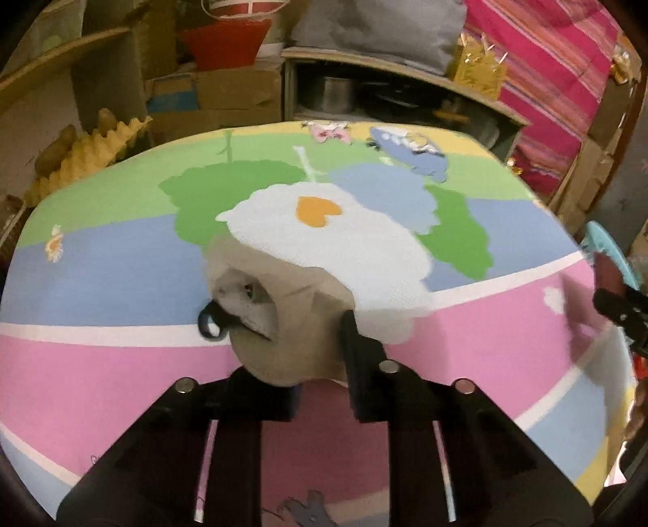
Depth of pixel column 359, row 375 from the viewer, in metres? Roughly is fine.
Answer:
Depth: 0.08 m.
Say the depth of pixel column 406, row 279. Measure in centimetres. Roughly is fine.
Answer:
Its depth is about 16 cm.
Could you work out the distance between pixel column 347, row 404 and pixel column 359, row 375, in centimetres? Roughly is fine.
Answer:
They're about 4 cm apart.
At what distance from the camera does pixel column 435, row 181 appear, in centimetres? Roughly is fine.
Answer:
Its depth is about 24 cm.
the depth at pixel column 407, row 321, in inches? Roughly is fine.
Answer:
I'd say 5 in.
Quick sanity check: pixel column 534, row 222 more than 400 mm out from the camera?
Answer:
No.
